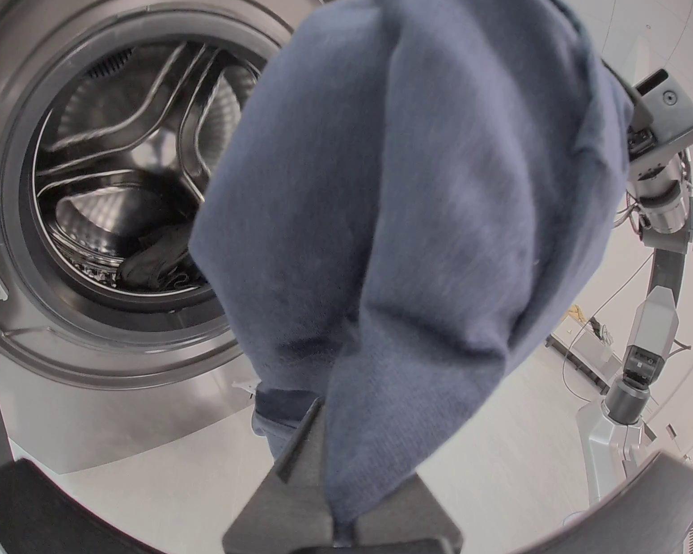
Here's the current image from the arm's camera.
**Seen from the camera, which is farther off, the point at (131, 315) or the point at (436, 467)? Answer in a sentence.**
The point at (436, 467) is deeper.

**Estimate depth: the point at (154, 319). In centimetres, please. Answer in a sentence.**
I'd say 22.5 centimetres.

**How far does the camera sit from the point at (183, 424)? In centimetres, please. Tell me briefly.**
32.0 centimetres, roughly.

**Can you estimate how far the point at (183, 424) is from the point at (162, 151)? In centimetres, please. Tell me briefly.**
Somewhere around 49.0 centimetres.

